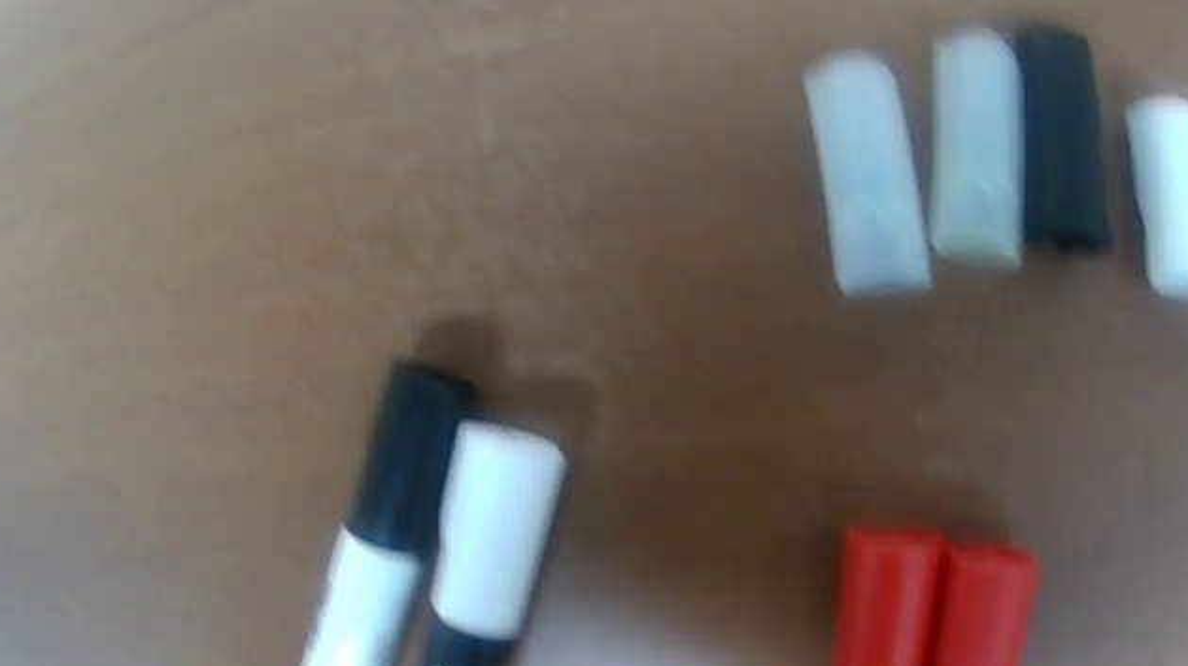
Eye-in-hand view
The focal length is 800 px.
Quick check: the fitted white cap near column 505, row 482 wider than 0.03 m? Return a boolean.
false
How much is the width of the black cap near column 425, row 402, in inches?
Best guess: 0.6 in.
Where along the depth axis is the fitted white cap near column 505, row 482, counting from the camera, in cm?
Approximately 12.6 cm.
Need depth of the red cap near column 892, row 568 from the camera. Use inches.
About 4.2 in.
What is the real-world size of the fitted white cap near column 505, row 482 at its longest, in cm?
3.4 cm.
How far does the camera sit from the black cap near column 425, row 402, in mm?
Maybe 131 mm.
